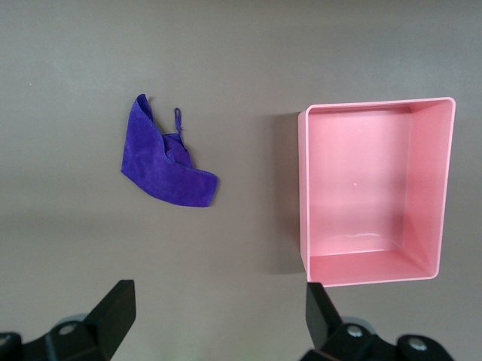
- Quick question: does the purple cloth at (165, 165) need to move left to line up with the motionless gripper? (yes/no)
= no
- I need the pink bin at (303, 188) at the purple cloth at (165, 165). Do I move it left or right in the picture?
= left
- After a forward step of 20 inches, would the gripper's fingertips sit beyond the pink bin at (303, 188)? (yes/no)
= yes
